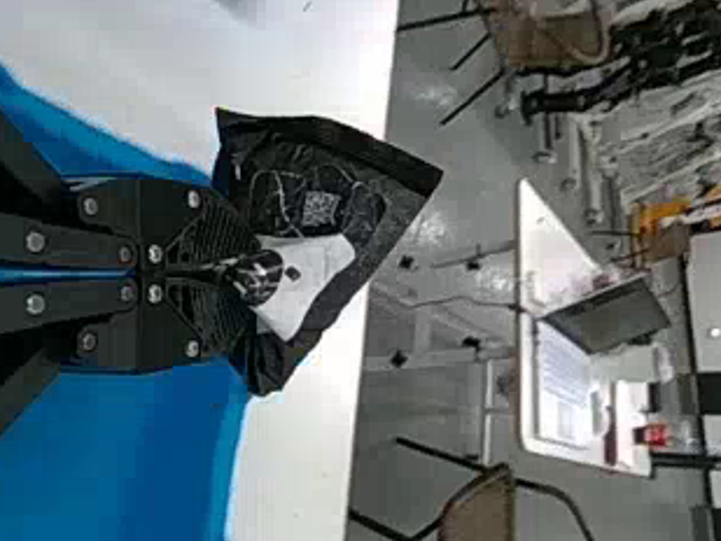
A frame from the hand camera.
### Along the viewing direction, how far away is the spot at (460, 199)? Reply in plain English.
The camera sees the spot at (460, 199) at a depth of 245 cm.

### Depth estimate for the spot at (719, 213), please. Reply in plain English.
The distance between the lens and the spot at (719, 213) is 536 cm.

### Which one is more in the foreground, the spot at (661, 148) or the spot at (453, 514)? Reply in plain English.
Checking the spot at (661, 148) against the spot at (453, 514), the one with less depth is the spot at (453, 514).

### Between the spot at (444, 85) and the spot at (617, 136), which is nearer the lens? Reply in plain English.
In this photo, of the spot at (617, 136) and the spot at (444, 85), the one closer to the camera is the spot at (444, 85).

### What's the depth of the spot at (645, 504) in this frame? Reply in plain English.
The z-distance from the camera to the spot at (645, 504) is 461 cm.

